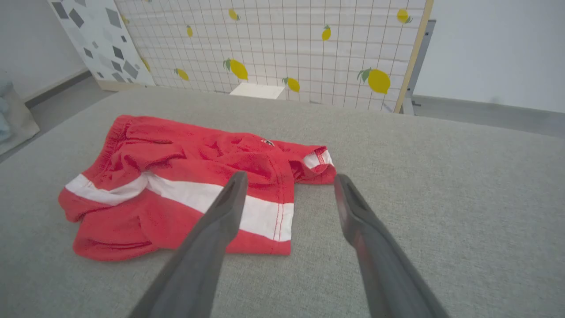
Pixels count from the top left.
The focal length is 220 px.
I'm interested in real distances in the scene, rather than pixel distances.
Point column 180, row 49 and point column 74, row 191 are 98.1 centimetres apart.
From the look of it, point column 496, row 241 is 19.2 centimetres from the camera.
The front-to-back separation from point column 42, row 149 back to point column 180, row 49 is 62.6 centimetres.
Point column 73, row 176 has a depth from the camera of 31.0 centimetres.
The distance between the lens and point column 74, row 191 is 23.1 centimetres.
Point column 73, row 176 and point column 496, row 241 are 52.0 centimetres apart.
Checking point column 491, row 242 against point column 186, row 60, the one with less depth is point column 491, row 242.
